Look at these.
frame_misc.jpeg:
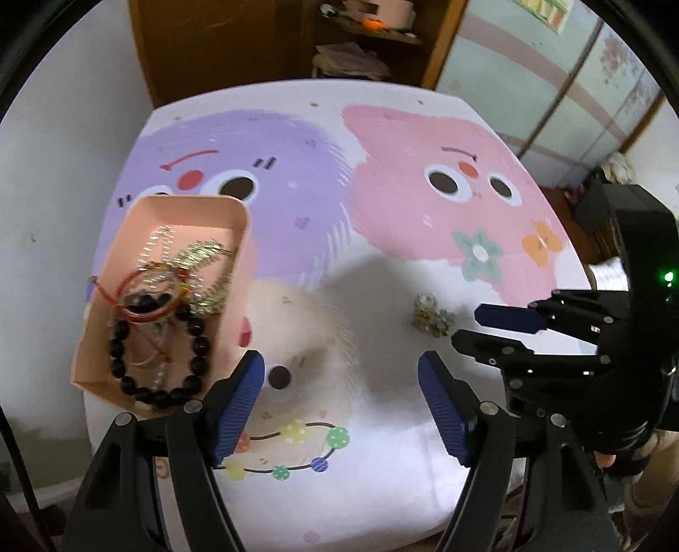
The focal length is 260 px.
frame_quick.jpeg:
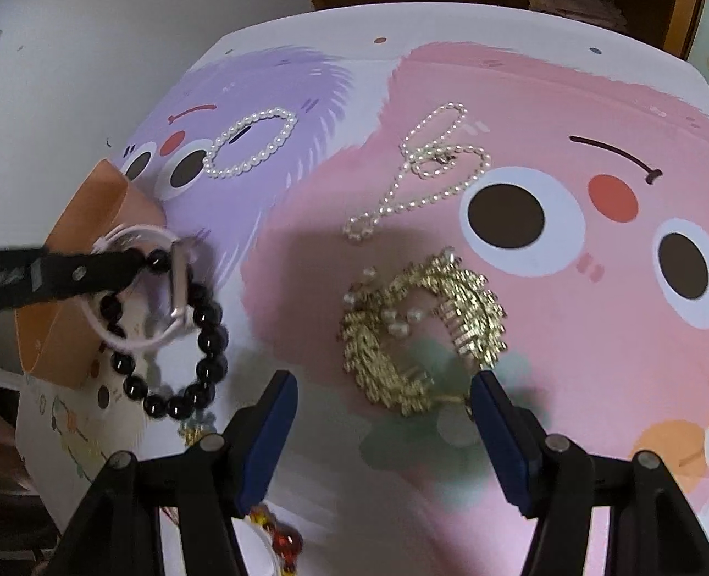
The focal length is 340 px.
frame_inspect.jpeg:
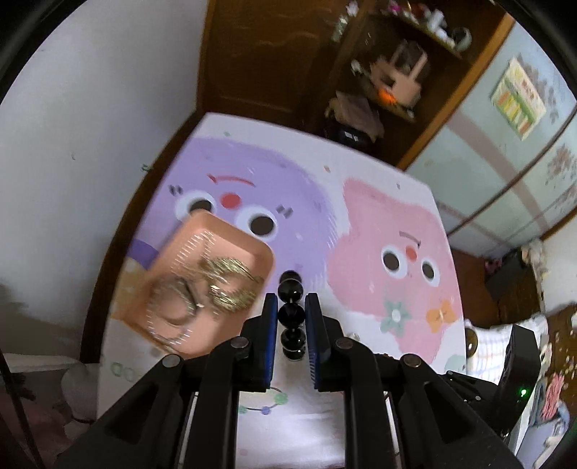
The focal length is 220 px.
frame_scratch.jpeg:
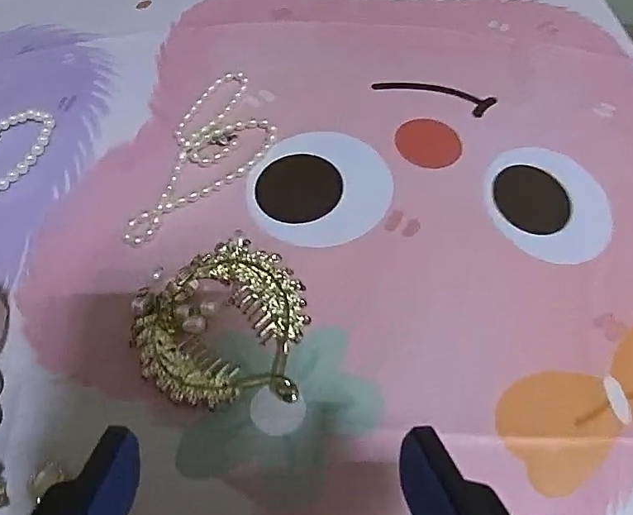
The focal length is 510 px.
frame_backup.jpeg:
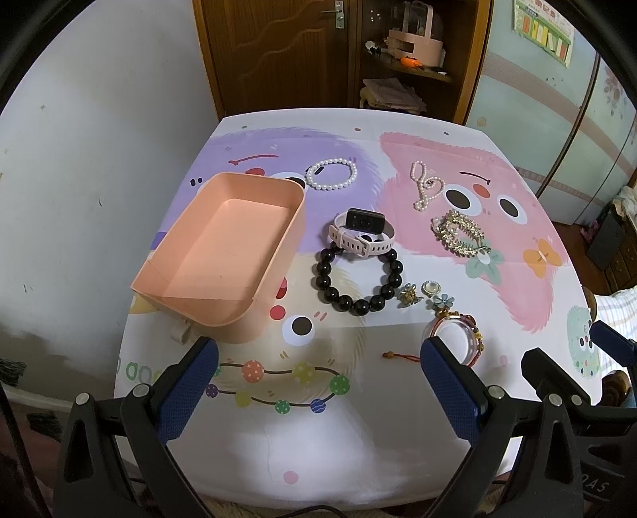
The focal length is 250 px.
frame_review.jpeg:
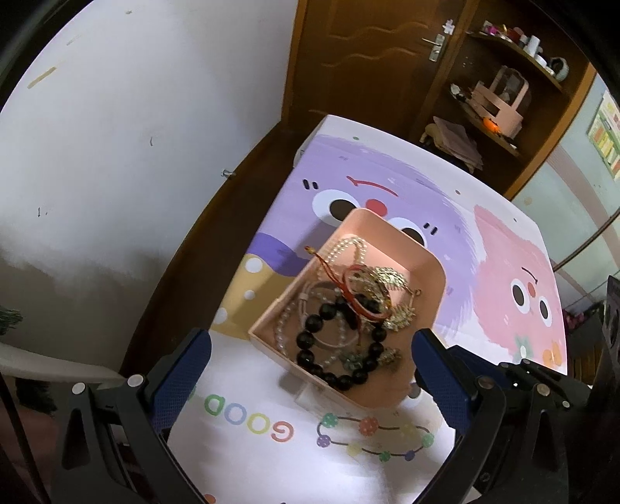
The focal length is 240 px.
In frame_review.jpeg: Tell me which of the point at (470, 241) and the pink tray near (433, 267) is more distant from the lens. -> point at (470, 241)
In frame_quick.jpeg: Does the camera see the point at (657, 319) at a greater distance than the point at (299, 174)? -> No
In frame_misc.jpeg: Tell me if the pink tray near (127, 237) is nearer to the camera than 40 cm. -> Yes
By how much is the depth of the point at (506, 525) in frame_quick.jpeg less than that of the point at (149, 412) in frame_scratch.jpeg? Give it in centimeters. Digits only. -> 8.2
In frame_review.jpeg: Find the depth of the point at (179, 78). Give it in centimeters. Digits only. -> 45.9
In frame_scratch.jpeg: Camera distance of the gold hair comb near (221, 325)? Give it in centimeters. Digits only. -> 20.2
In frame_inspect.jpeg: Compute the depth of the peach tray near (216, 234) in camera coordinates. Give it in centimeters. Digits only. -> 30.9
